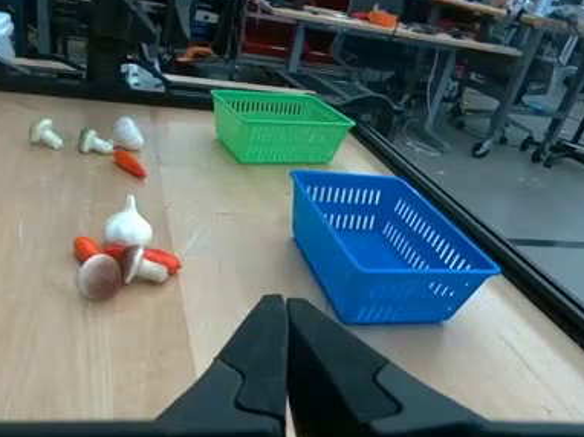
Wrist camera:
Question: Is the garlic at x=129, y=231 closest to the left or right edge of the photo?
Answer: left

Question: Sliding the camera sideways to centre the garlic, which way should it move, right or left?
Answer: left

